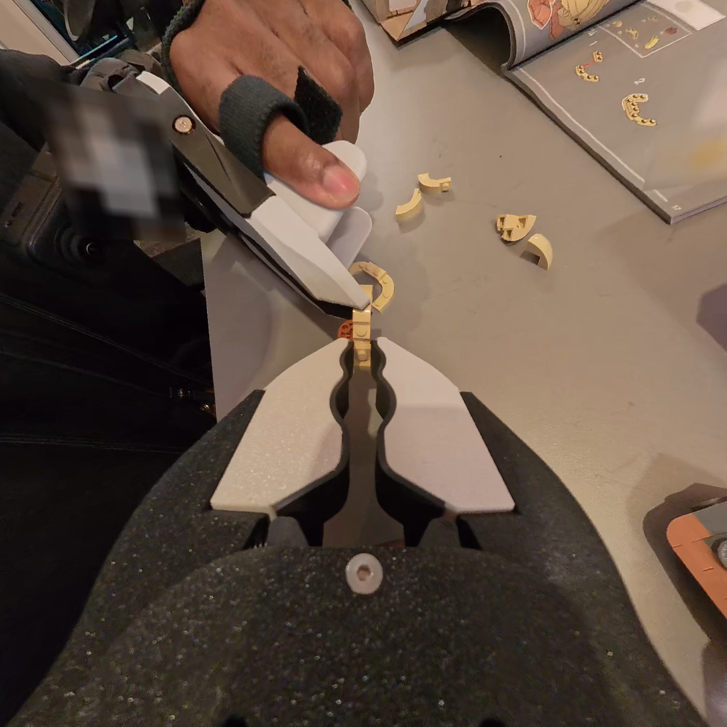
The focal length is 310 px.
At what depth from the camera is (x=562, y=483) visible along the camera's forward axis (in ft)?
0.23

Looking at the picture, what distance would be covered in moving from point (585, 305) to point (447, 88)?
0.784 ft

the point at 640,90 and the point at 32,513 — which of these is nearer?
the point at 32,513

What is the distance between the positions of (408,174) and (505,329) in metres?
0.16

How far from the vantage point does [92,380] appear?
0.570ft

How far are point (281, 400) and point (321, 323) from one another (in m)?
0.13

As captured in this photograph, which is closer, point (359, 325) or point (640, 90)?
point (359, 325)

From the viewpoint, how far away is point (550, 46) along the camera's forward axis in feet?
0.79

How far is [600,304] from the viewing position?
0.546ft

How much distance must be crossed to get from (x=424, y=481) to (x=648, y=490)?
0.13 meters

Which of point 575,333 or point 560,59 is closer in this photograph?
point 575,333

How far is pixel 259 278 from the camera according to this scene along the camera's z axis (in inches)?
9.92

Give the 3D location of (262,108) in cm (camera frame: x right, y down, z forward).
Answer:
(-3.5, -8.8, 10.5)

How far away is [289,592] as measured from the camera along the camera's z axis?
0.05 m

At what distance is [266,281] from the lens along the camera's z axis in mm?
248

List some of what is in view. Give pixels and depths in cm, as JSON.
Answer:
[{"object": "tan curved brick assembly", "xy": [362, 334], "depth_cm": 13.5}, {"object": "grey table", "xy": [511, 393], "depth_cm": 16.3}, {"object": "open instruction booklet", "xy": [590, 98], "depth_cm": 21.5}]

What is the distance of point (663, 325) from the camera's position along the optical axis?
0.505ft

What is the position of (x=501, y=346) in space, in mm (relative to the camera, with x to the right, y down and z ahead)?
(79, -10, 174)
